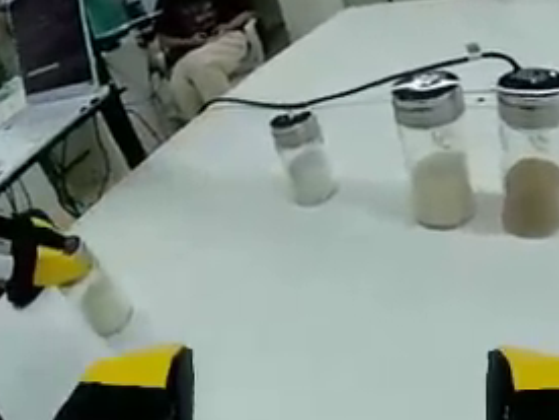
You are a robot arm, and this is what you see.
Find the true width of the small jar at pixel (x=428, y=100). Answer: Approximately 45 millimetres
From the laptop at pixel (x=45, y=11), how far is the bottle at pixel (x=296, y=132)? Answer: Approximately 599 millimetres
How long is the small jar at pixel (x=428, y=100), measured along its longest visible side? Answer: Approximately 128 millimetres
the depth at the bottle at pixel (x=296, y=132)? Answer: Approximately 389 millimetres
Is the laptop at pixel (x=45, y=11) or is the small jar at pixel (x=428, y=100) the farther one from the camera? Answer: The laptop
